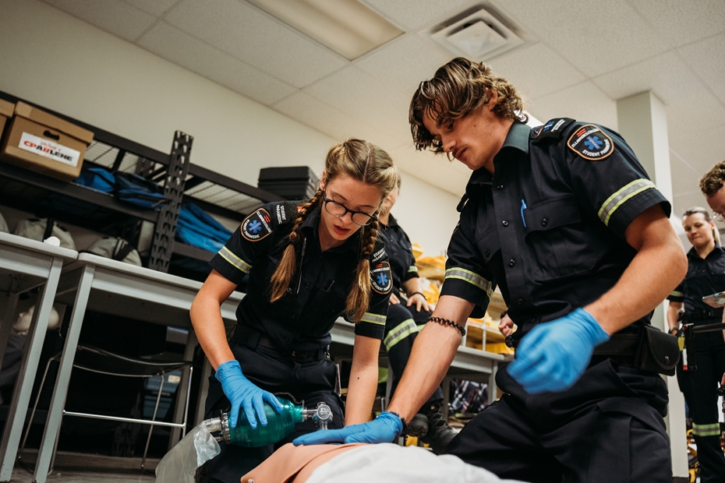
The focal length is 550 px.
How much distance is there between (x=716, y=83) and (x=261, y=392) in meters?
3.99

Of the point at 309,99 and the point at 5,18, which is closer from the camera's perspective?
the point at 5,18

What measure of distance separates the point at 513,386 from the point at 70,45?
12.3 ft

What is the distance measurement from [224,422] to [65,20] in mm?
3400

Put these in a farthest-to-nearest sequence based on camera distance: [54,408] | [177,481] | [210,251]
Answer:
[210,251] → [54,408] → [177,481]

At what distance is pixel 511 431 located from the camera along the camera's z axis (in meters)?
1.08

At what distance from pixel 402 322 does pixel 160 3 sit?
248 cm

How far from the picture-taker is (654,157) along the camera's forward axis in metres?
3.89

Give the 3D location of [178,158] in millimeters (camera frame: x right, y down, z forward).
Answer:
(-1038, -468, 3111)

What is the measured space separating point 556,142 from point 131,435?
309 centimetres

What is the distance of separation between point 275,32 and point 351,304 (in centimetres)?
264

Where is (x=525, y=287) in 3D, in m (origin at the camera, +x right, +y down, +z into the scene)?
(0.33, 0.09, 1.11)

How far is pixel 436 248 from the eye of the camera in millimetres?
5789

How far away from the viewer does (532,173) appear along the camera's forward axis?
1.20 metres

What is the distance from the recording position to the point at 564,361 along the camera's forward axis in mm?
876

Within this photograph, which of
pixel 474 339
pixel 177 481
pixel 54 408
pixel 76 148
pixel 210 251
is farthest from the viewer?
pixel 474 339

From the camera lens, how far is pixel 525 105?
1391mm

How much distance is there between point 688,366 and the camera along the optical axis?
8.70ft

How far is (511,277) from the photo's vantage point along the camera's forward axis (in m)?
1.14

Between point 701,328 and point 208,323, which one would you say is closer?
point 208,323

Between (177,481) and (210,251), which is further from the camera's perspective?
(210,251)

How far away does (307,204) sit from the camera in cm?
164

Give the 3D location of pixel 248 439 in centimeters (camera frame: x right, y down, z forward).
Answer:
(-28, 48, 135)
